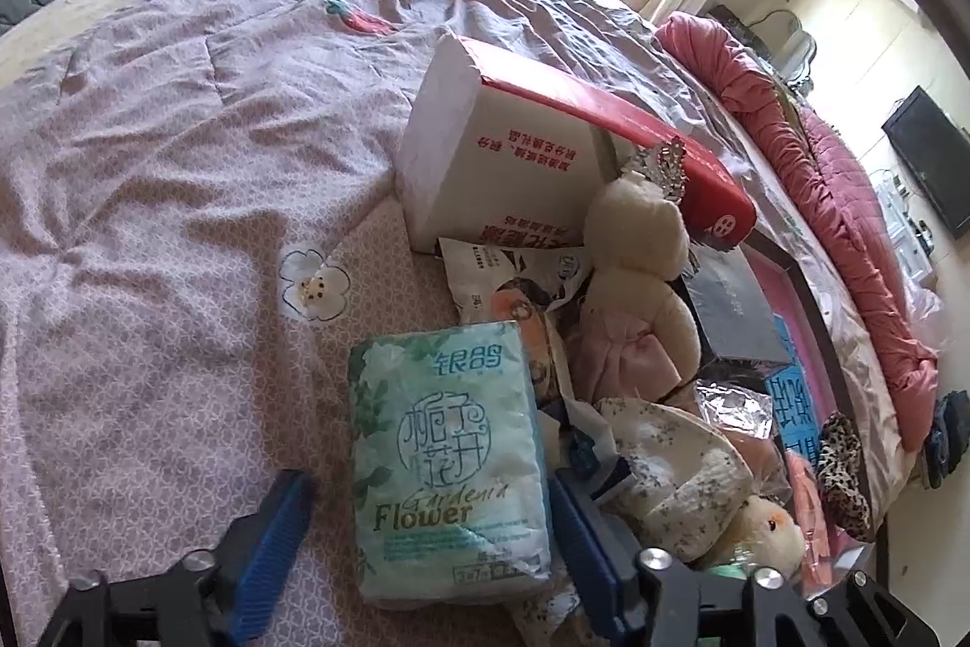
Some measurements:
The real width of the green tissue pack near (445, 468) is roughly 52 millimetres.
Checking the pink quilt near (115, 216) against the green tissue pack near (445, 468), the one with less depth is the green tissue pack.
